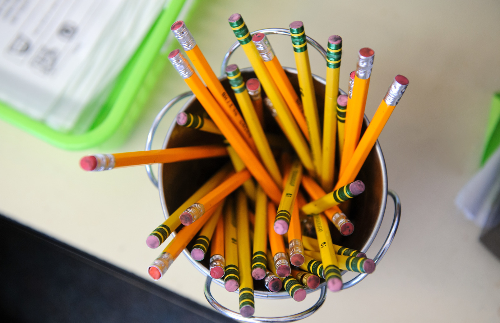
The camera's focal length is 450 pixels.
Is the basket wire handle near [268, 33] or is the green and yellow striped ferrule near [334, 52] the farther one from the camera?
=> the basket wire handle
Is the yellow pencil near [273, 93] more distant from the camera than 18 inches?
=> no
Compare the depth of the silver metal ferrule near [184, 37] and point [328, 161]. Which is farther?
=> point [328, 161]
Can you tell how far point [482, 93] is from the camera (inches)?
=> approx. 12.3 inches
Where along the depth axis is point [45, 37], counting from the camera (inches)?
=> approx. 13.0 inches
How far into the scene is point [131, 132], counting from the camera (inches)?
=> approx. 12.9 inches
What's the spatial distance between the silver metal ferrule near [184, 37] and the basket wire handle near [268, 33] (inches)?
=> approx. 2.4 inches
